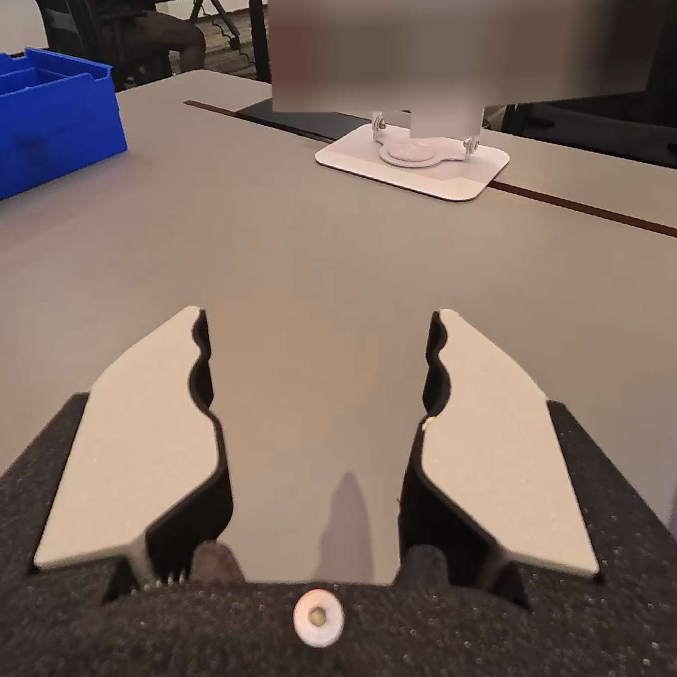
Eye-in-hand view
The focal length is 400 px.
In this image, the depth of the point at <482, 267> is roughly 38.5 centimetres.
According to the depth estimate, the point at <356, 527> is 22.2 centimetres from the camera.
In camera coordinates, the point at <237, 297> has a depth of 35.2 centimetres.
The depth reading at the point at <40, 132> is 46.8 centimetres.
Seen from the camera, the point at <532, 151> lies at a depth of 56.6 centimetres.
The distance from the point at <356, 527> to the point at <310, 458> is 4.9 centimetres.
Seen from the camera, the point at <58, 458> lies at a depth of 7.1 centimetres.
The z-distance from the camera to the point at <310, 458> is 24.9 centimetres.
